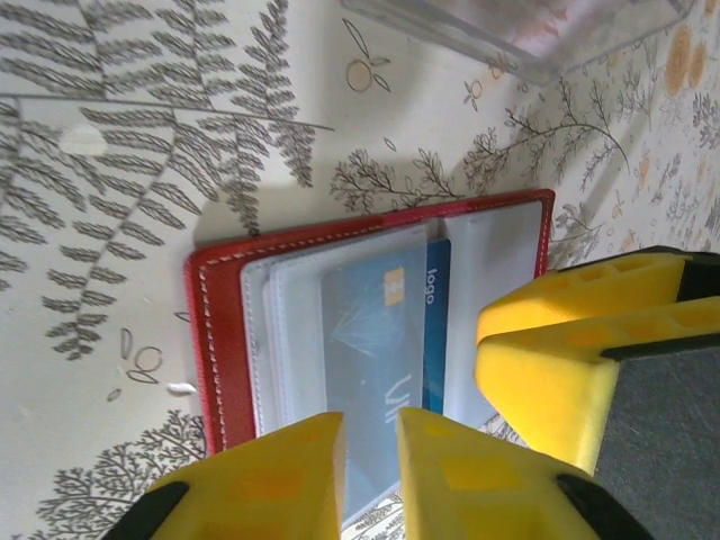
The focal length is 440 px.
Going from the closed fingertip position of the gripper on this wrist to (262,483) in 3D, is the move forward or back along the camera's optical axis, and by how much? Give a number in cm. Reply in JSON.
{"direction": "back", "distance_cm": 2.2}

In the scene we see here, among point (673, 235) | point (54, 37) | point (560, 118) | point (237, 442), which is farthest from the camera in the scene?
point (673, 235)

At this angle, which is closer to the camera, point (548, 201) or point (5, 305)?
point (5, 305)

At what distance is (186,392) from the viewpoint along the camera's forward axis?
106 mm

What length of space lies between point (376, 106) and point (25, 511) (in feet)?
0.408

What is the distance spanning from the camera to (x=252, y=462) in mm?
71

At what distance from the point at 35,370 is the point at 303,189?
6.9 cm

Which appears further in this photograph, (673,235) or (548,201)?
(673,235)

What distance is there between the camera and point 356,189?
12.5 centimetres

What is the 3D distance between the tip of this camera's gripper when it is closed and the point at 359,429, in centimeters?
4.4

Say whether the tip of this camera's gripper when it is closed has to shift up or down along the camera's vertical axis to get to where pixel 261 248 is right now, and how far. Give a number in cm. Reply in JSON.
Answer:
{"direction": "up", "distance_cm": 4.0}

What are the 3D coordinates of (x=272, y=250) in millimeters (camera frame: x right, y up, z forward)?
(-22, 5, 106)

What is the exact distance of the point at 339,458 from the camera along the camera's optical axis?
0.263ft

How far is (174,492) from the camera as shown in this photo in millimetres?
61

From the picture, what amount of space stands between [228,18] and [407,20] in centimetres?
5.3

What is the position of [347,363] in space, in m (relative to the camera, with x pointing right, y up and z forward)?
(-0.005, -0.027, 0.125)

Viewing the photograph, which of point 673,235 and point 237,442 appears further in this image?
point 673,235

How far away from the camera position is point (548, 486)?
0.197 ft

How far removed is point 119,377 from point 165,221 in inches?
1.40

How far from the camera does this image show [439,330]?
0.153 metres

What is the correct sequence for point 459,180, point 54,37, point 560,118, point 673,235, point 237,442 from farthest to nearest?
point 673,235
point 560,118
point 459,180
point 237,442
point 54,37

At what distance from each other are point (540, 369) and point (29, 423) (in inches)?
4.31

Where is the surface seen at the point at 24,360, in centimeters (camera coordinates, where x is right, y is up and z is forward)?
(-6.4, -1.7, 8.2)

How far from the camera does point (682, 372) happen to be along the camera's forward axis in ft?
0.285

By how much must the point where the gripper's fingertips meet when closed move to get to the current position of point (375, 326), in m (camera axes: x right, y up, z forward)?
(0.002, 0.018, 0.035)

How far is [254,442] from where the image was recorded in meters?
0.076

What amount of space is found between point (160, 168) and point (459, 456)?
3.11 inches
